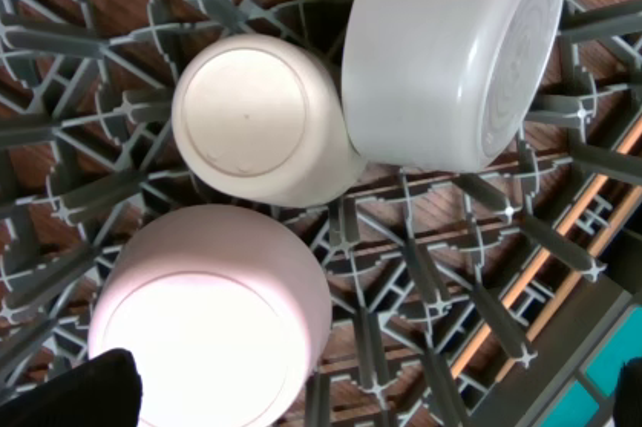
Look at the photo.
The approach depth from the fingertips to the bowl at (213,306) is about 10.0 centimetres.
Horizontally, the bowl at (213,306) is offset from the gripper to the left.
